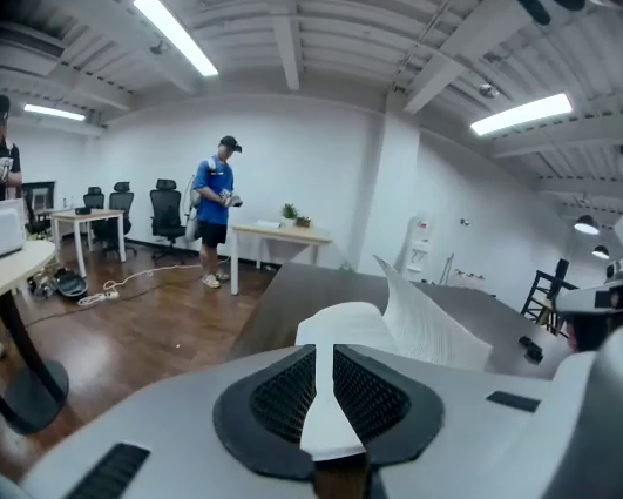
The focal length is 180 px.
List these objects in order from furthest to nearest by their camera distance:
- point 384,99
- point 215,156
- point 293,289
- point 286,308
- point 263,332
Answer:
1. point 384,99
2. point 215,156
3. point 293,289
4. point 286,308
5. point 263,332

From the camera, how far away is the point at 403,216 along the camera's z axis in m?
2.362

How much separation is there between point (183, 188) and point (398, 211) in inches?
133.66

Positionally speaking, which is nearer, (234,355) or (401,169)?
(234,355)

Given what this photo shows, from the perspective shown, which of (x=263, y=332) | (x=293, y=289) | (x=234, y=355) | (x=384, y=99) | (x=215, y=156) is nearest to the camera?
(x=234, y=355)

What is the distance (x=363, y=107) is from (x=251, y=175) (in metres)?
1.923

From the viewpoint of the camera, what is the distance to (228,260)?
280.4 cm

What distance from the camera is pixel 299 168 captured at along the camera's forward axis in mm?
2456

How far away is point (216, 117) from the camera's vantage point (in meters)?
2.282

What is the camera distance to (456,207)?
244.6 centimetres

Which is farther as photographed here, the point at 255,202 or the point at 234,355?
the point at 255,202

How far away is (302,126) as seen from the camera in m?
2.308

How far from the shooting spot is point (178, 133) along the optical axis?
2317 millimetres

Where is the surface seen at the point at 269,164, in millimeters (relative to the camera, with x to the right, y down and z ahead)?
(-628, -1243, 2454)

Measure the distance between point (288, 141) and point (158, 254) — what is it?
271.4 centimetres

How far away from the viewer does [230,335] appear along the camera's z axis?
51.48 inches

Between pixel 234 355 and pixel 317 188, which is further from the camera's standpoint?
pixel 317 188

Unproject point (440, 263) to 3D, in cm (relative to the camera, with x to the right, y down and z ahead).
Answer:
(228.5, 23.4, 267.3)

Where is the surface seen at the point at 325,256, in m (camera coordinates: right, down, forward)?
(0.219, 0.109, 2.743)

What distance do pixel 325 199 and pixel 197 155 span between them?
2178 mm

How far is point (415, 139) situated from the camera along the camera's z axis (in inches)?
82.01

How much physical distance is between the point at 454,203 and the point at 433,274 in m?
1.296

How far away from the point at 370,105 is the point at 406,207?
162.3 centimetres
